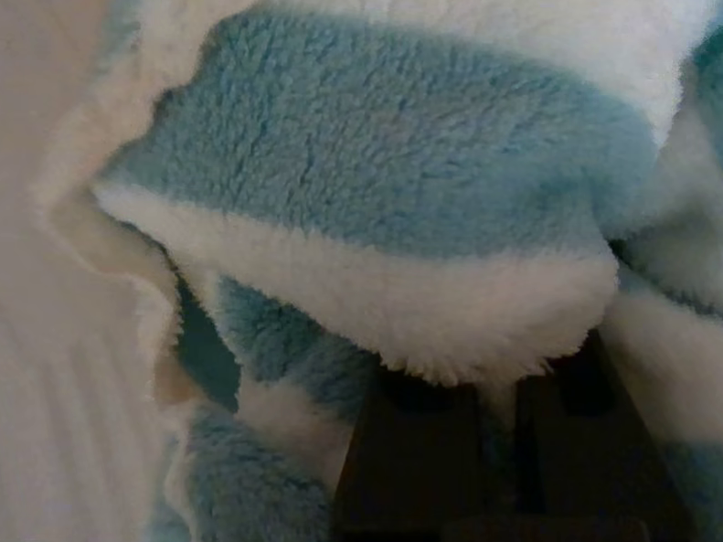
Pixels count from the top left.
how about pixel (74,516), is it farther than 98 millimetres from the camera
yes
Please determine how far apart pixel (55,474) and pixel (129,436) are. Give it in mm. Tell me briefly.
Roughly 19 millimetres.
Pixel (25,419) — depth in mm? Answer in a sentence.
The camera is 160 millimetres from pixel (25,419).
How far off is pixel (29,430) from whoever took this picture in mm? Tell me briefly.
Around 159 millimetres.
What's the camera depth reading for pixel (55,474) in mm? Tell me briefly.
Around 156 millimetres.
